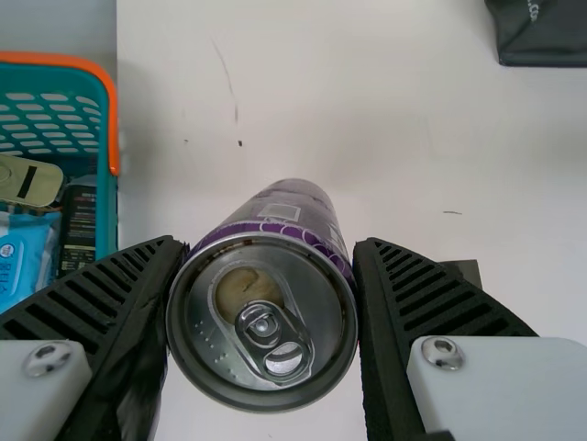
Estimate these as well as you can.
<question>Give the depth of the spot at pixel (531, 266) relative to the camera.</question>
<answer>The depth of the spot at pixel (531, 266) is 16.4 inches.</answer>
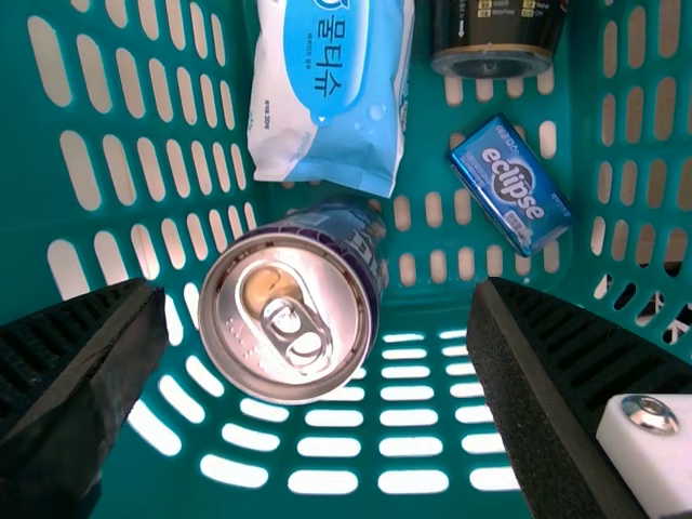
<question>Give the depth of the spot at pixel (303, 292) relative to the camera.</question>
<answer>The depth of the spot at pixel (303, 292) is 5.0 inches.</answer>
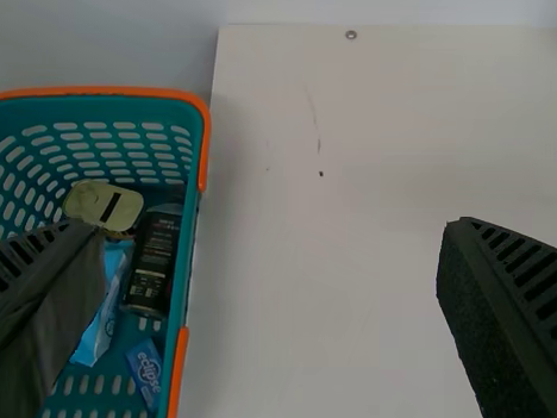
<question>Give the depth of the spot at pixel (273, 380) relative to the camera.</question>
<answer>The depth of the spot at pixel (273, 380) is 16.4 inches.</answer>
